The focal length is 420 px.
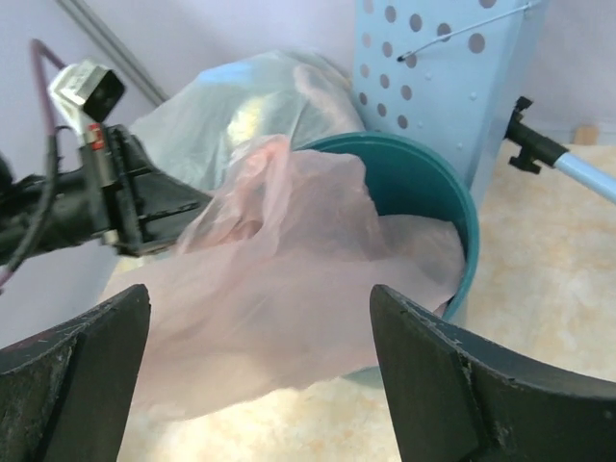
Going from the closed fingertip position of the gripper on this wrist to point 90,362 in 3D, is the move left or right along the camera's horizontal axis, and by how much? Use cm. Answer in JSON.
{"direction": "left", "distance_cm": 3.2}

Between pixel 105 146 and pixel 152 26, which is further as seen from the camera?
pixel 152 26

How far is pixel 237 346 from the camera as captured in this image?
0.23 metres

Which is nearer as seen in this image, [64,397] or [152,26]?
[64,397]

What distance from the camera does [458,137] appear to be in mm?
514

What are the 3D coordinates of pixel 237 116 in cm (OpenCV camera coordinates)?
(-10.0, -16.0, 57.7)

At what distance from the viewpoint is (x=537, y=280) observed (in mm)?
577

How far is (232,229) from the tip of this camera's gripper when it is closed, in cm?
15.6

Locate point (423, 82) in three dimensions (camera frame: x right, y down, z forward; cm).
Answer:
(14.0, -18.1, 52.2)

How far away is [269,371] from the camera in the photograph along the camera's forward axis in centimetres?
22.7

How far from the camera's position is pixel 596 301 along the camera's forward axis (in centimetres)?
54.3

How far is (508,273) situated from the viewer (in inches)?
23.32

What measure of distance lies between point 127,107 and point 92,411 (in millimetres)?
948

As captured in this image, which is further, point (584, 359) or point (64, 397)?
point (584, 359)

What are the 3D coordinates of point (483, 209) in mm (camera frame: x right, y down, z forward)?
(261, -32, 647)

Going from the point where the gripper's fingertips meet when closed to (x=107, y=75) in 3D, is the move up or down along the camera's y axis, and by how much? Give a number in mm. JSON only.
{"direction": "up", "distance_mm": 145}

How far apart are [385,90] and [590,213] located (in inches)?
12.67

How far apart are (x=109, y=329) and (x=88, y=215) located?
0.766ft

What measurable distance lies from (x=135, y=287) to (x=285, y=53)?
0.60 meters

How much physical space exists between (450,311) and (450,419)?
259 mm

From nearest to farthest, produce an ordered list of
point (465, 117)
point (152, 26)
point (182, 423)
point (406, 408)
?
point (406, 408) < point (465, 117) < point (182, 423) < point (152, 26)

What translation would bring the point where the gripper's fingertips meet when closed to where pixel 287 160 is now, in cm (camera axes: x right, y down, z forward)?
(0.4, -6.7, 12.3)

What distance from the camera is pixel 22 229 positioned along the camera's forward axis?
0.29 metres

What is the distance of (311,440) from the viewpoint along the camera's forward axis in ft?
1.90

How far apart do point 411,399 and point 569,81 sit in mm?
636

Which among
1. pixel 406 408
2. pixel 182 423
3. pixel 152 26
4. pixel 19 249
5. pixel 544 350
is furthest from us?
pixel 152 26

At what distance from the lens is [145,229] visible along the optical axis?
31.1cm
